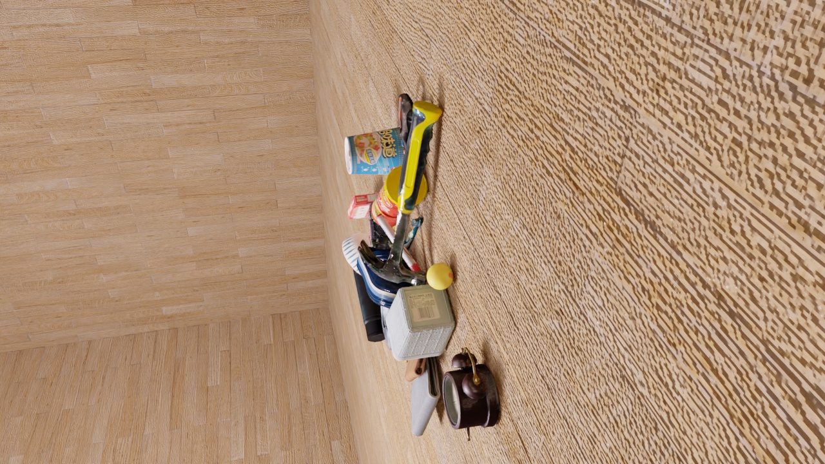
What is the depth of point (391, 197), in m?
1.036
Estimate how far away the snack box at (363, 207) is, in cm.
144.1
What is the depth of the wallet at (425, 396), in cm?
108.5
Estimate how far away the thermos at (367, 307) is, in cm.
159.0
